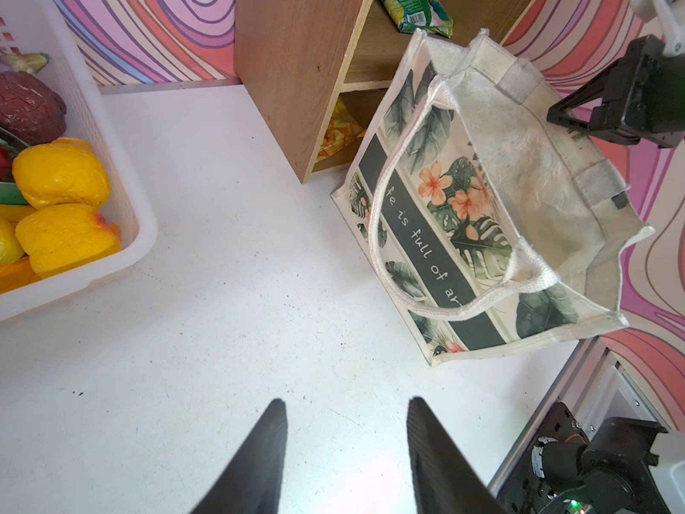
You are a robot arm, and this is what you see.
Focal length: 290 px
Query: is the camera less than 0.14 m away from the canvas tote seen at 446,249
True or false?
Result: False
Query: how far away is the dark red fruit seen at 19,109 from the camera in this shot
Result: 0.306 m
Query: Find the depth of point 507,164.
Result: 0.368 m
